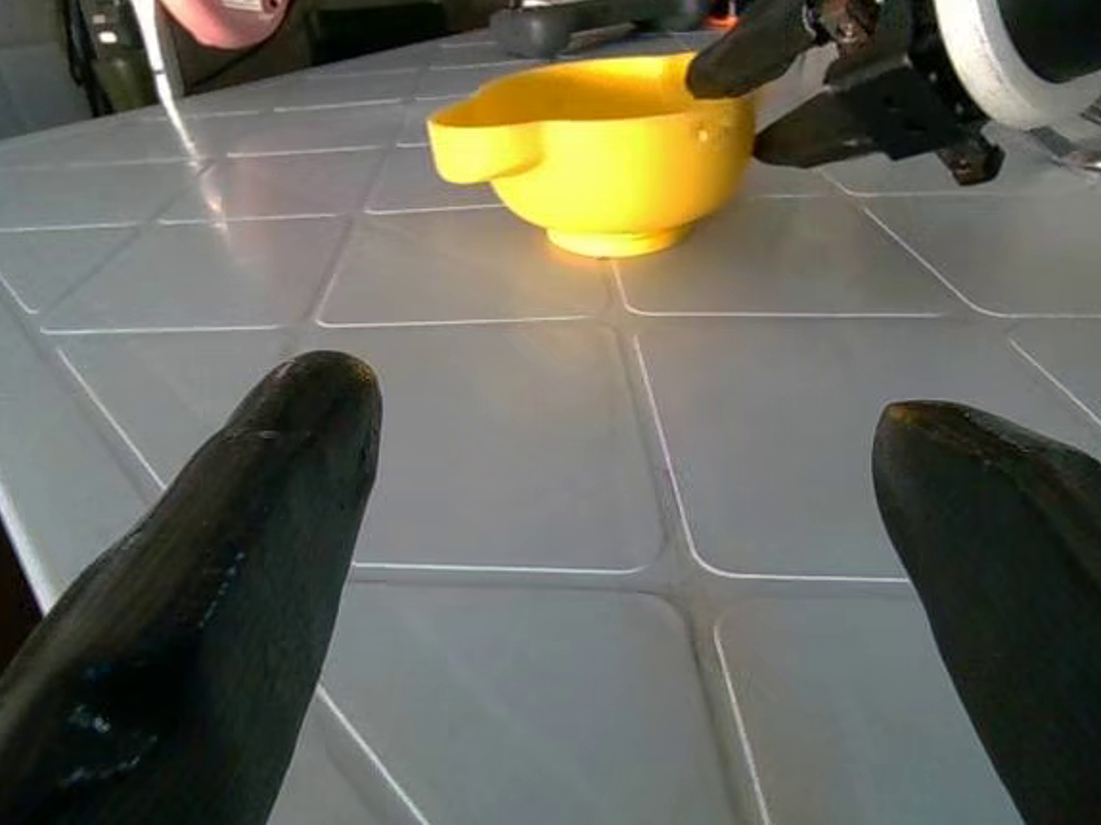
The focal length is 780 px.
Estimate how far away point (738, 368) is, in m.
0.22
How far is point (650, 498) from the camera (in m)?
0.17
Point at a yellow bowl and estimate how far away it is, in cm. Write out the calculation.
Position in the image: (598, 150)
Edges: (438, 170), (750, 148)
Size in the image = sqrt((750 - 438)^2 + (170 - 148)^2) = 313 px
True size: about 11.2 cm
Distance = focal length * true size / size in the image = 780 * 11.2 / 313 = 27.9 cm
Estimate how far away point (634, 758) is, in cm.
12.2
